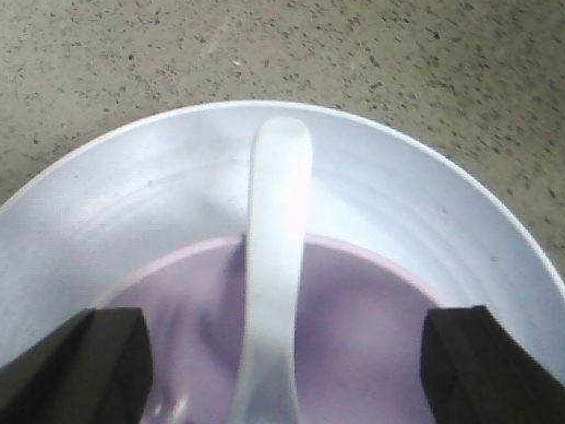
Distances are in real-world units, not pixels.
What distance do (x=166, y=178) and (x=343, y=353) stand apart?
0.321 ft

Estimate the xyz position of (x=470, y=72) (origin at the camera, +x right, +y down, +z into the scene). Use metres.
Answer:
(0.086, -0.064, 0.247)

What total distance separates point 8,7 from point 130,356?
0.756 ft

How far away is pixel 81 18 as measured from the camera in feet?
0.852

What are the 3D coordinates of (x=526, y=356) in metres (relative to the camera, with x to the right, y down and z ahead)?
(0.042, 0.025, 0.094)

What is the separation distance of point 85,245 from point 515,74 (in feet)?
0.661

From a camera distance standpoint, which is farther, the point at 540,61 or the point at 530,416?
the point at 540,61

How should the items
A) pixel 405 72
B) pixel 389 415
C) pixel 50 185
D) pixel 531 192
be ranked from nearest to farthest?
pixel 389 415, pixel 50 185, pixel 531 192, pixel 405 72

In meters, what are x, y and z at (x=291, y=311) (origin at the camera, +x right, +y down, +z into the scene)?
(0.003, 0.028, 0.151)

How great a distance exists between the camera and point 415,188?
207 mm

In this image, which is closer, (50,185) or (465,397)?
(465,397)

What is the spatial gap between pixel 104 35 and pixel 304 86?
0.325 ft

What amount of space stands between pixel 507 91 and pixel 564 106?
2.5 cm

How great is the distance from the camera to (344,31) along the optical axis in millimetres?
256

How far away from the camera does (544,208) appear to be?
225 mm

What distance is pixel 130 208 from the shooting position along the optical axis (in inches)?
8.41

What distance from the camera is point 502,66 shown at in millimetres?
248

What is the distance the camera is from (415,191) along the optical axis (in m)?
0.207

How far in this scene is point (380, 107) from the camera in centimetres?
24.2

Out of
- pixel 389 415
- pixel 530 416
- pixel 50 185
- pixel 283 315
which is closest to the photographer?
pixel 530 416

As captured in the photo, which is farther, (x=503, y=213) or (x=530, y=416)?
(x=503, y=213)

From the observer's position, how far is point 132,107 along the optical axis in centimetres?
24.2

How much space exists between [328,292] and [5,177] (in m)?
0.152
